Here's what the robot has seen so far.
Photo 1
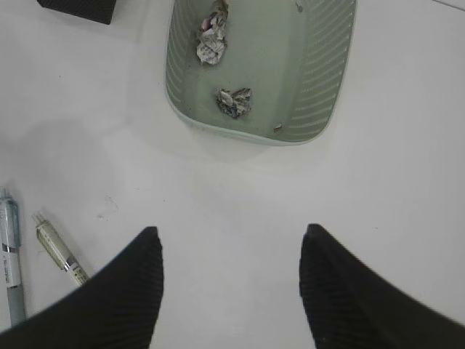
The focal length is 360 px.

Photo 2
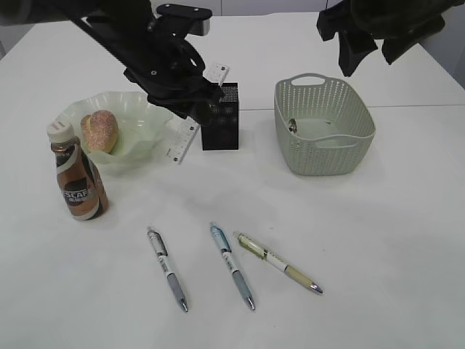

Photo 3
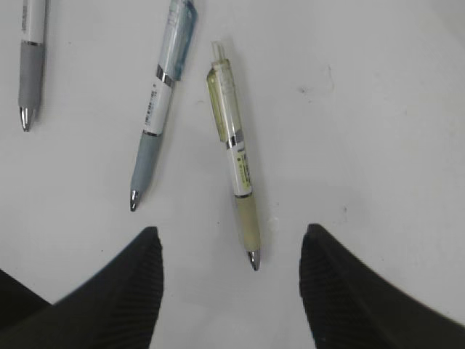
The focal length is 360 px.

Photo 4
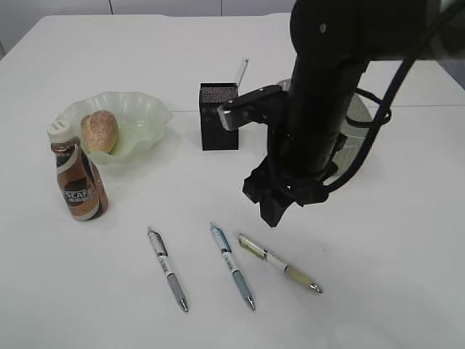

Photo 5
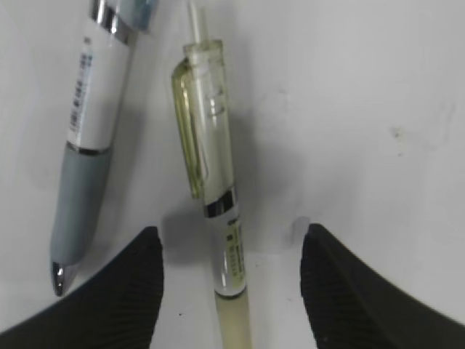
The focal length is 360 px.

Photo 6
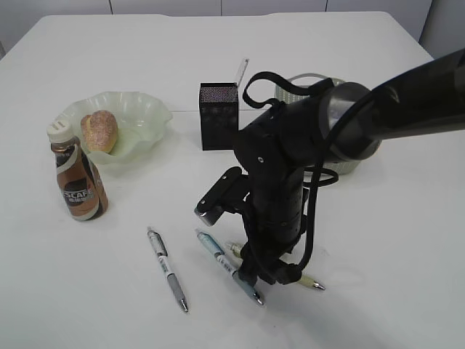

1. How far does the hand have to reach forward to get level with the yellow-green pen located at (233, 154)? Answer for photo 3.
10.5 cm forward.
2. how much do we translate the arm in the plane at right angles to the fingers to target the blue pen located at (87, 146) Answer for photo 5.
That's 3.9 cm left and 3.6 cm up.
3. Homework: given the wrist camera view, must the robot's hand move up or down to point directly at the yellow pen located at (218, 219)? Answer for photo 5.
Head up to aim at the yellow pen located at (218, 219).
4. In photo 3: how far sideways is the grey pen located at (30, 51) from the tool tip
11.9 cm left to line up with the grey pen located at (30, 51).
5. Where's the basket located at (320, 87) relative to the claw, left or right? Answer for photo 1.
Right, no doubt.
